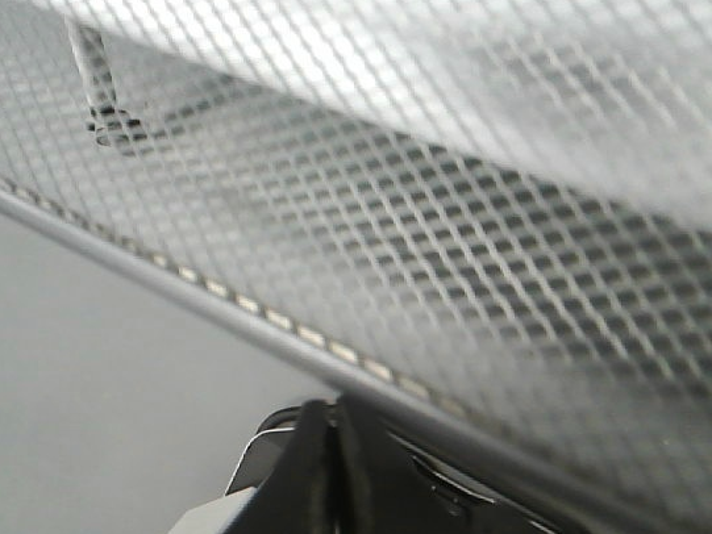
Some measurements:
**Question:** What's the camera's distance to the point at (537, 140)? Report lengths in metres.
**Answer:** 0.186 m

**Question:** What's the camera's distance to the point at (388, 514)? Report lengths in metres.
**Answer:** 0.076 m

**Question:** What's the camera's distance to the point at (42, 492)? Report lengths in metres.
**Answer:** 1.017 m

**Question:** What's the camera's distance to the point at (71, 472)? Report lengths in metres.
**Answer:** 1.010 m

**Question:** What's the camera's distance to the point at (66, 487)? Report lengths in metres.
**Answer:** 1.009 m

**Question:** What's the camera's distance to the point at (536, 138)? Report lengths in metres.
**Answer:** 0.186 m

